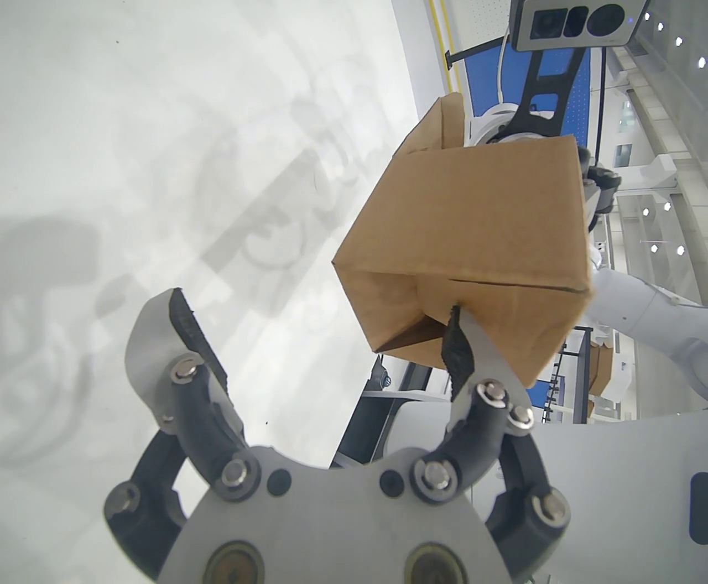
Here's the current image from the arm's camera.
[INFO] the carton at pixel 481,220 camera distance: 0.099 m.
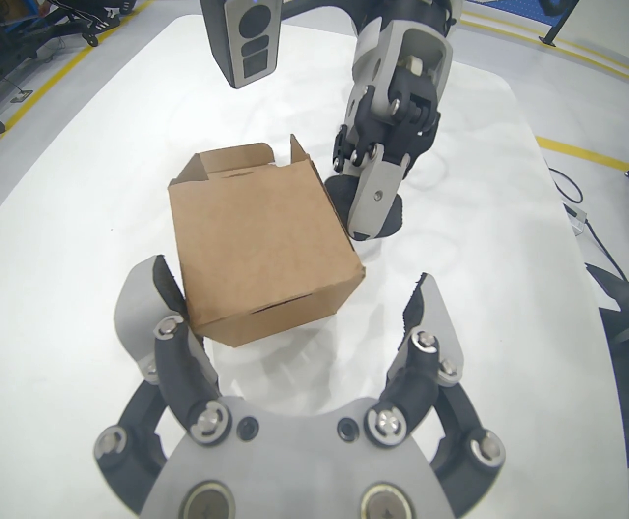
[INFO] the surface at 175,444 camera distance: 0.139 m.
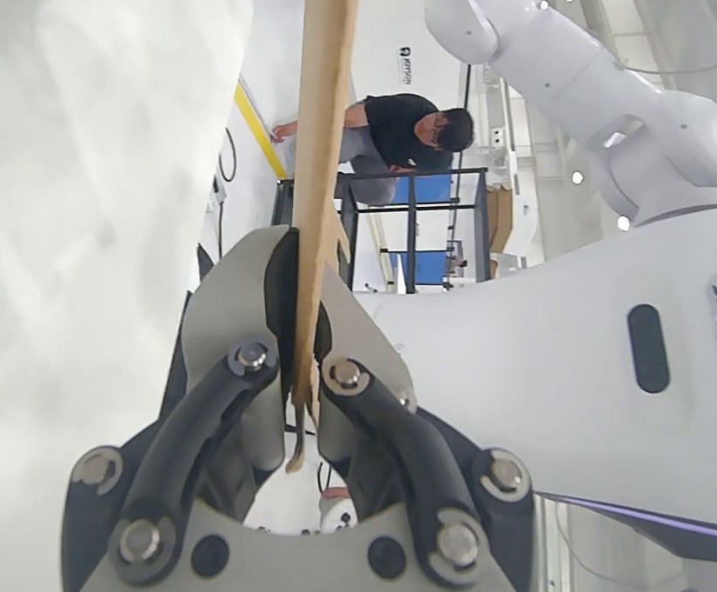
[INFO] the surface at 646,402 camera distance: 0.341 m.
